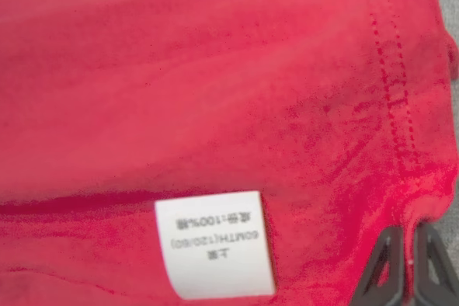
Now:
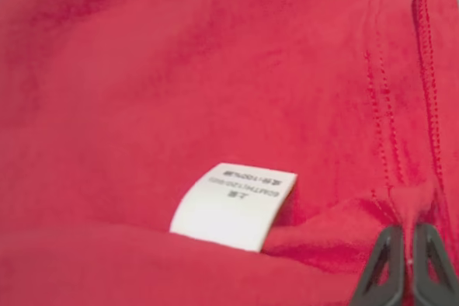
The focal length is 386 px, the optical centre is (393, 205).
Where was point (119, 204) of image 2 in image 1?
hidden
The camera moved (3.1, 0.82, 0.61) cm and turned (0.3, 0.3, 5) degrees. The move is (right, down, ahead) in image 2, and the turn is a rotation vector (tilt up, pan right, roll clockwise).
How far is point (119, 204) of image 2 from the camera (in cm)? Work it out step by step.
Match in image 1: hidden, so can't triangulate
Depth ≈ 12.3 cm
